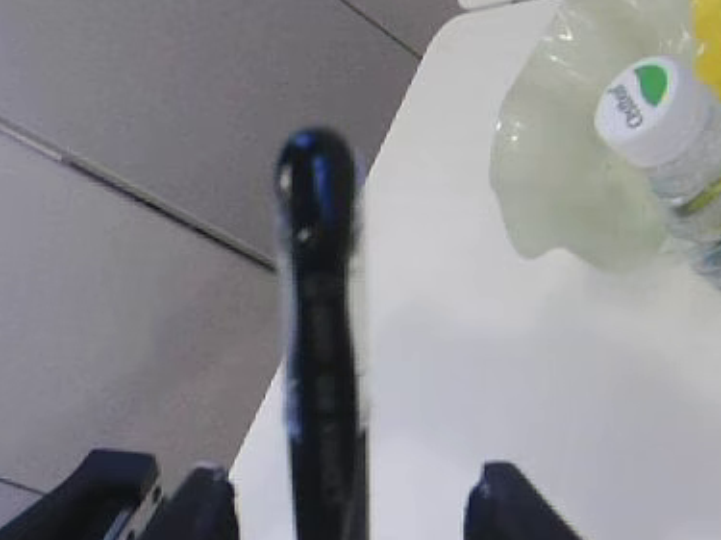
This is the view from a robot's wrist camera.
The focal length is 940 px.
The front-to-back separation from the surface at (612, 24) back to the surface at (214, 346) is 0.8 m.
From the camera's viewpoint, the closer of the surface at (537, 216) and the surface at (487, 252) is the surface at (537, 216).
The surface at (68, 298) has a depth from the camera of 1.3 m.
In the real scene, the surface at (537, 216) and the surface at (487, 252) are separated by 0.1 m, point to point.
The 3D distance between the surface at (214, 346) and the surface at (141, 250) comes to 0.2 m.
